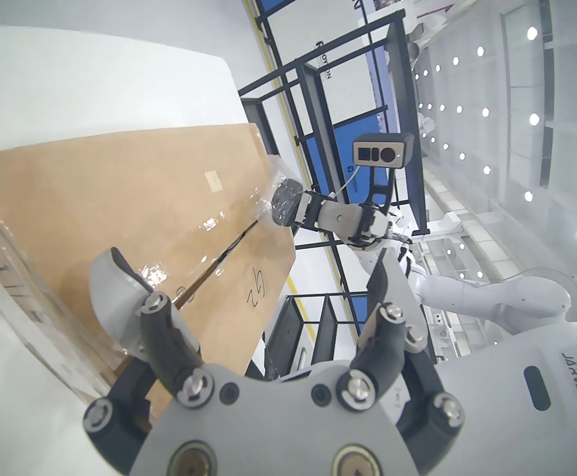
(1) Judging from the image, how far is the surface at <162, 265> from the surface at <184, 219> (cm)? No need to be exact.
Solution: 4 centimeters
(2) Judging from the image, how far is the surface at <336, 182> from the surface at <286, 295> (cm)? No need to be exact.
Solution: 128 centimeters
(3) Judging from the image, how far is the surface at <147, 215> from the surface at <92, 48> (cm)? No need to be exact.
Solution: 32 centimeters
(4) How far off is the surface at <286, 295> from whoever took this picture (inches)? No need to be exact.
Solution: 81 inches
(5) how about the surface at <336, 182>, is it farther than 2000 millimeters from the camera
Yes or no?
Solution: no
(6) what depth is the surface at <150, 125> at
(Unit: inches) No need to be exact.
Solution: 13 inches
